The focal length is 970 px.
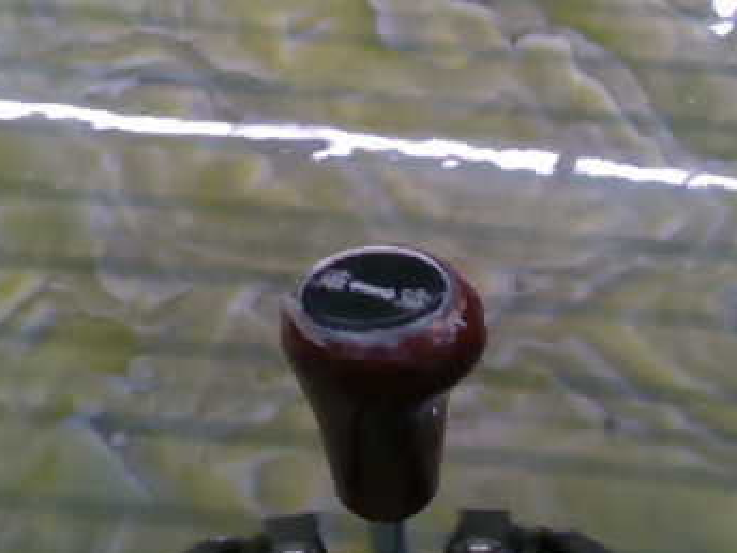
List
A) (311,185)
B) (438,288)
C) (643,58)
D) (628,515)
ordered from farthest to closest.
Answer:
(643,58) → (311,185) → (628,515) → (438,288)

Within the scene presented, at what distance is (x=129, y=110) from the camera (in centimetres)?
53.4

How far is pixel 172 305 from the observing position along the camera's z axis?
48.4 centimetres

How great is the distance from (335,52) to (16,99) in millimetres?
177

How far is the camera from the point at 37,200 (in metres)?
0.510

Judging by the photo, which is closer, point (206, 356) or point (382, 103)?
point (206, 356)

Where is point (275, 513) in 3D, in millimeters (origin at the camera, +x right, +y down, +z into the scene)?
(-42, 106, 439)

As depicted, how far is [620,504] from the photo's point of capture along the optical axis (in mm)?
439

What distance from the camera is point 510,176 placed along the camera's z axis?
51.5 centimetres

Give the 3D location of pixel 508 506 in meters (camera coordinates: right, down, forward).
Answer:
(0.064, 0.104, 0.439)

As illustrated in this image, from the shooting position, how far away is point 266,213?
506mm

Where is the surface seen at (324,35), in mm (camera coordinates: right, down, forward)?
(-25, -139, 558)

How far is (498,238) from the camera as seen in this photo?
0.499m

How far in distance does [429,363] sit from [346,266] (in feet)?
0.086

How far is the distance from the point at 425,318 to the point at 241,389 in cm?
31.3

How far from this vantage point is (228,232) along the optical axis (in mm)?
501

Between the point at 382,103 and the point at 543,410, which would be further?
the point at 382,103

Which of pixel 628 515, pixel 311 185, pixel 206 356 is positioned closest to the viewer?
pixel 628 515

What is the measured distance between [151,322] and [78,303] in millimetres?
38

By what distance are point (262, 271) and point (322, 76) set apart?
0.126 metres

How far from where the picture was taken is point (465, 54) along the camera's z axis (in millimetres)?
552

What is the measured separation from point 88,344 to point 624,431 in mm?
260
